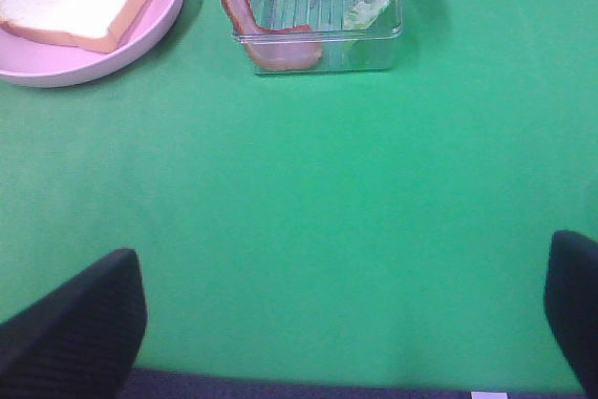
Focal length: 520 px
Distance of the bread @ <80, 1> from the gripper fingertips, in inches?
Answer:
17.6 inches
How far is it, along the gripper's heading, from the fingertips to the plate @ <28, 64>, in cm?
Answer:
35.8 centimetres
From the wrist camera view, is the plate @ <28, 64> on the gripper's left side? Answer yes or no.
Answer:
yes
